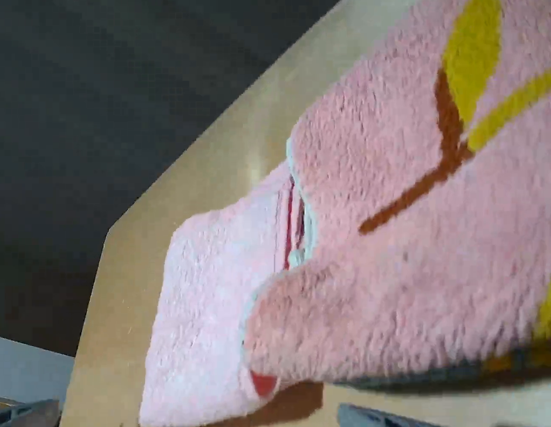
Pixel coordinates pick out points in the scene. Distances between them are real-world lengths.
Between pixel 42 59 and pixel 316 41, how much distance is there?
97.8 cm

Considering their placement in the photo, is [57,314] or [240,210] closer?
[240,210]

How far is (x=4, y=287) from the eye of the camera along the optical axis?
1.966 metres

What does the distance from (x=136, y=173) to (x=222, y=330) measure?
127.8 cm

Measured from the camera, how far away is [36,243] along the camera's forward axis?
1.926 meters

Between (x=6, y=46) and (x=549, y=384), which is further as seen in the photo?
(x=6, y=46)

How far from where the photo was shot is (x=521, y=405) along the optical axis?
0.149 m

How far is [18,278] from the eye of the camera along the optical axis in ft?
6.646

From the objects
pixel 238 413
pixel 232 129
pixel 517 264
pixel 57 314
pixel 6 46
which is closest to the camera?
pixel 517 264

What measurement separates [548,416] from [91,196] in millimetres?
1642

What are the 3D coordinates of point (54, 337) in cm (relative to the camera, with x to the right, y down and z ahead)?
(-121.3, 65.8, 206.3)

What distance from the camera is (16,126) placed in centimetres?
126.8

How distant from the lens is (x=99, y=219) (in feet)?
5.585

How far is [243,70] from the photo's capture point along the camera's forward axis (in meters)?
1.108

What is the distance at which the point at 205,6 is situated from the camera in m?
0.966

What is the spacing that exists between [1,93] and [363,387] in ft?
4.473

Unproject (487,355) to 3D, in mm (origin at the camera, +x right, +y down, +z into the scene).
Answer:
(58, 37, 111)

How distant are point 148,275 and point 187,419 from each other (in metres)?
0.269

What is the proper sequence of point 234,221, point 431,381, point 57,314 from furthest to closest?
point 57,314 → point 234,221 → point 431,381

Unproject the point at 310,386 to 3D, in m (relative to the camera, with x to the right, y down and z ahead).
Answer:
(0.022, 0.096, 0.230)

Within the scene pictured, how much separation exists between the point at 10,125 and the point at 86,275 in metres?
1.143

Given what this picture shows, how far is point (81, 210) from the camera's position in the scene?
1.645 metres

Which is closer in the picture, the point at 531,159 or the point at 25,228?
the point at 531,159
